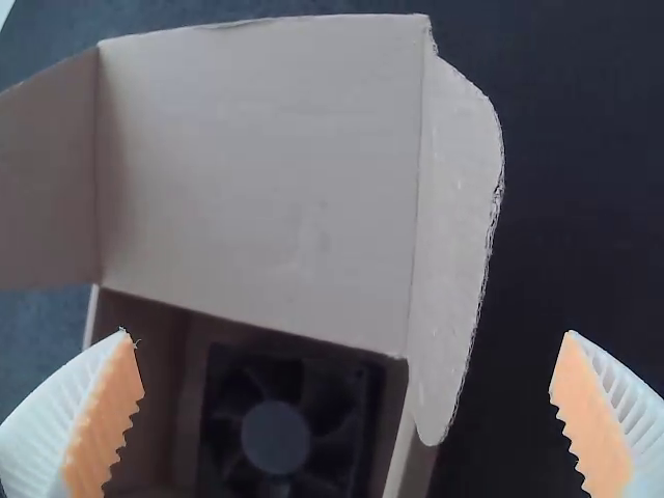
Prompt: Compared with the spot at pixel <230, 182>, is the spot at pixel <403, 140> closer to the camera?
Response: Yes

Prompt: How much distance separates the camera from the spot at pixel <352, 311> (millimetres)?
Response: 216 millimetres

Prompt: Give me the range from the camera to the spot at pixel <465, 68>. I need it in millimetres.
Response: 323 millimetres

Prompt: What's the range from the camera to the spot at pixel <453, 277> (millimetres)?
Response: 128 millimetres

Prompt: Looking at this photo, what's the depth of the spot at pixel <30, 125> (millimetres)?
Response: 211 millimetres

Prompt: Tell me how far into the scene the spot at pixel <536, 150> sits, measured from the camera. I need it in millimetres.
Response: 300 millimetres

